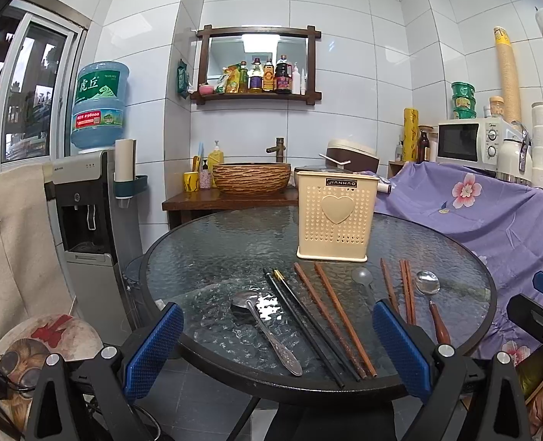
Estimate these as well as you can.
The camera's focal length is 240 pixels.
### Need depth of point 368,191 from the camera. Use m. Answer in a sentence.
The range from the camera to point 368,191 is 0.378m.

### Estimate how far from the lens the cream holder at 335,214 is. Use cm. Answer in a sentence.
Along the camera's viewing axis, the cream holder at 335,214 is 40.1cm out.

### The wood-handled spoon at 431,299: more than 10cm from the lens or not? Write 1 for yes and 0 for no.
1

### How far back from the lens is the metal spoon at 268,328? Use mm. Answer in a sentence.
In camera coordinates, the metal spoon at 268,328 has a depth of 239mm.

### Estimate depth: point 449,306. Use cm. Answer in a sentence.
The z-distance from the camera to point 449,306 is 25.7cm.

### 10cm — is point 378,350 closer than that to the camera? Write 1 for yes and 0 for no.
0

